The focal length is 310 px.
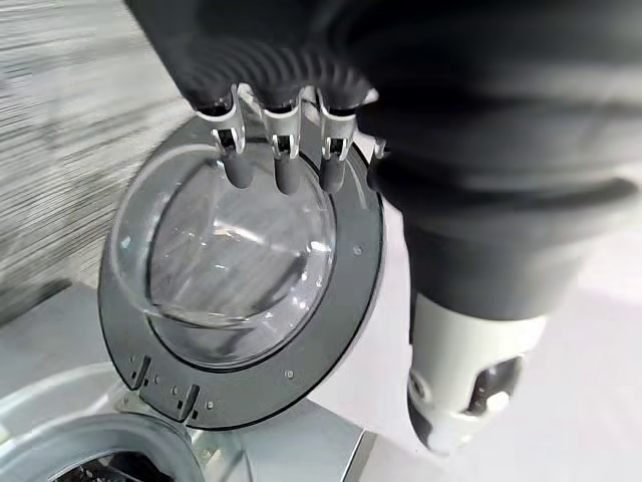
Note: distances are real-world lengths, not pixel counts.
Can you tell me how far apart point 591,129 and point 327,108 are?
100 millimetres

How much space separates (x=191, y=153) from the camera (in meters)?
0.41

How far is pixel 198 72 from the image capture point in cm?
8.2

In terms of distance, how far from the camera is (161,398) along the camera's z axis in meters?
0.39

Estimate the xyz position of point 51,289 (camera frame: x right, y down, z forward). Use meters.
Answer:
(-0.548, 0.060, 0.618)

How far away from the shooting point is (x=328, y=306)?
35.1 cm

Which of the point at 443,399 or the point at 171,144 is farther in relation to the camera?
the point at 171,144

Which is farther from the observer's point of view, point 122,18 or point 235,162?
point 122,18

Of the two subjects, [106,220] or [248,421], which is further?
[106,220]

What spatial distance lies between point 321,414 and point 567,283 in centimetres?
37.3

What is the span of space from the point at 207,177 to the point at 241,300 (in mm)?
169

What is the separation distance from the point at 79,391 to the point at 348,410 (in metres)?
0.36

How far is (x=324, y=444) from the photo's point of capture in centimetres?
36.2

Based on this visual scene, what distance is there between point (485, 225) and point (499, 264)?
11 millimetres

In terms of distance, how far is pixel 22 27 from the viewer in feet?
1.55

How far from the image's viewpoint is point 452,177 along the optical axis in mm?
61

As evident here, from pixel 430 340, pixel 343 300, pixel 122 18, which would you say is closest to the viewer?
pixel 430 340

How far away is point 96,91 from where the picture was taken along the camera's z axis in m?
0.59

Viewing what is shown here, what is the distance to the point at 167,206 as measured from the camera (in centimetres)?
42.8

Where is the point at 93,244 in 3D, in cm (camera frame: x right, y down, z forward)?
(-50.1, -3.2, 66.9)

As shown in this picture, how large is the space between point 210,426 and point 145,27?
1.290ft

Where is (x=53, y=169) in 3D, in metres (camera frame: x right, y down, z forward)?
(-0.501, -0.165, 0.568)

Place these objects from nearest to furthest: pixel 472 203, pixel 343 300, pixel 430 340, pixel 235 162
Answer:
pixel 472 203
pixel 430 340
pixel 235 162
pixel 343 300
